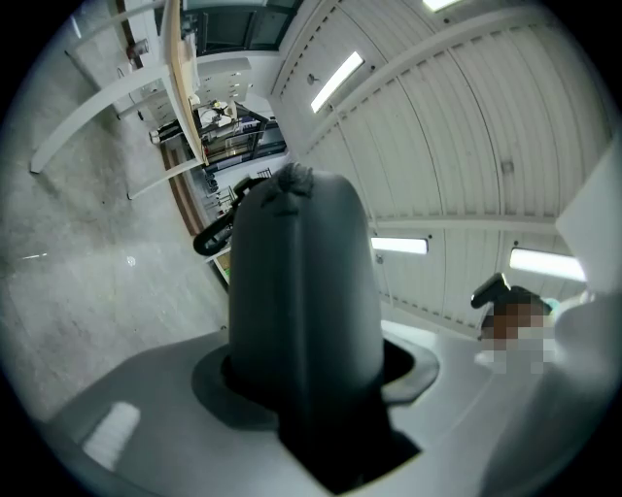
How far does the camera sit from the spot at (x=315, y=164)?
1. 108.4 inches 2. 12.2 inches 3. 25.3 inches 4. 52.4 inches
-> 1. 108.4 inches
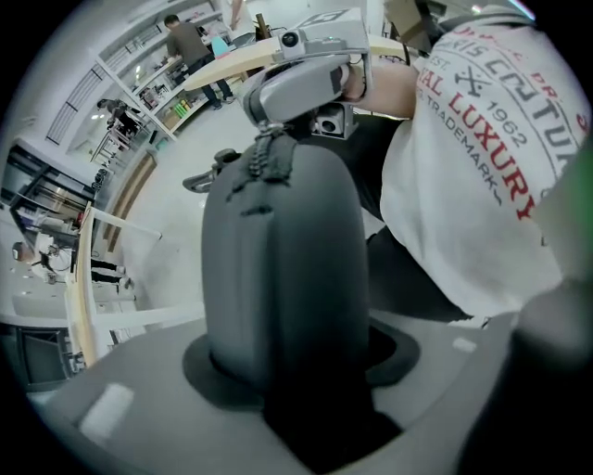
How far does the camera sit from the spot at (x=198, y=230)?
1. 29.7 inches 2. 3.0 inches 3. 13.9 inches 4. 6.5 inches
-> 1. 29.7 inches
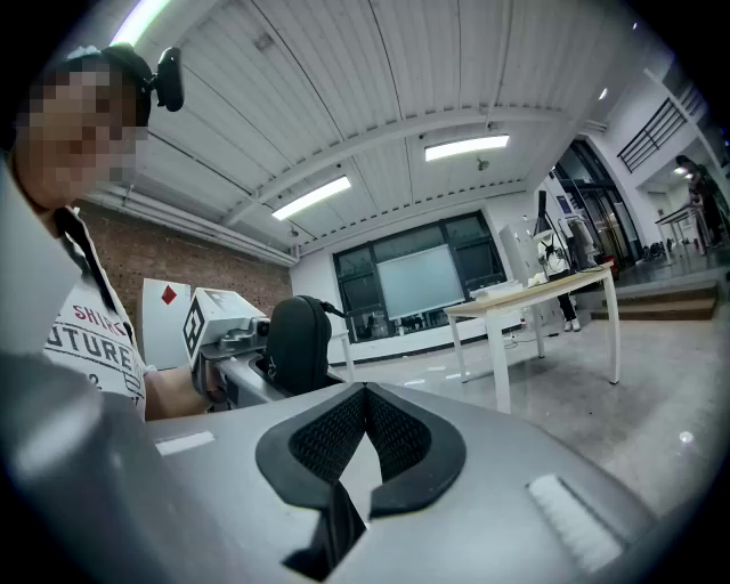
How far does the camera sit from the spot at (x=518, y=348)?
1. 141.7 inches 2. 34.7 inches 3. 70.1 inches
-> 3. 70.1 inches
